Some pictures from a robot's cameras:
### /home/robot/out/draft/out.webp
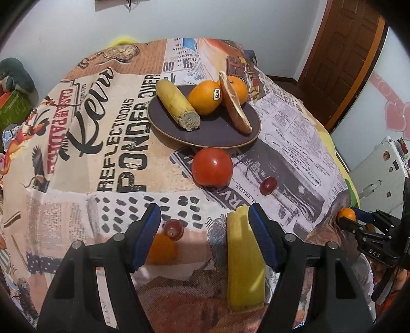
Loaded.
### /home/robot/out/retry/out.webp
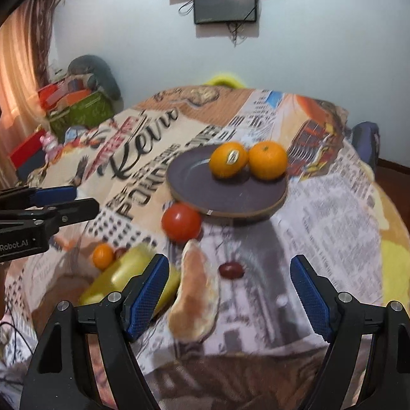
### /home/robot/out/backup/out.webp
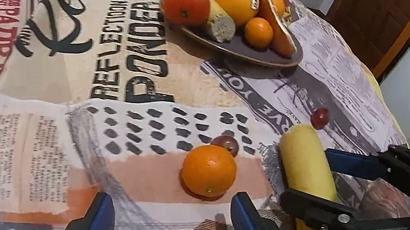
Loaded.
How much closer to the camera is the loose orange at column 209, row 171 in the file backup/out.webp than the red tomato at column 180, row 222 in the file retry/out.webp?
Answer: 3.0 inches
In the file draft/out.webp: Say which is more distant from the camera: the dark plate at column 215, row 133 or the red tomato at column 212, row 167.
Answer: the dark plate
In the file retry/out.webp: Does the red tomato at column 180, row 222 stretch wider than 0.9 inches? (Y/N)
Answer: Y
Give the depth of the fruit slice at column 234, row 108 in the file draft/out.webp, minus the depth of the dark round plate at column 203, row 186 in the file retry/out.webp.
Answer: -3.0 inches
